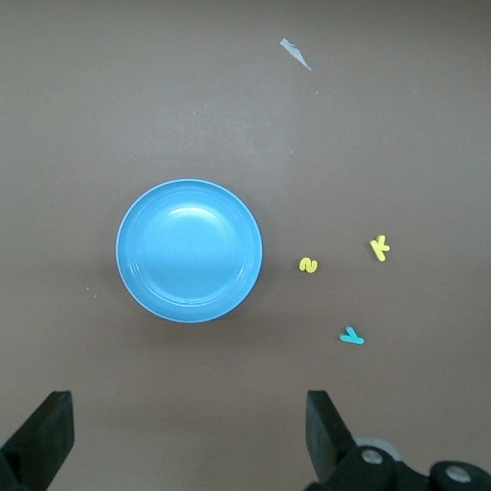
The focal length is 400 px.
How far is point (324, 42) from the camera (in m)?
0.527
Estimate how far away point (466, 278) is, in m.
0.572
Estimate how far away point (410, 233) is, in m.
0.562
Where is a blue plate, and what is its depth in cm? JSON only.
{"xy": [188, 237], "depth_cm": 55.5}
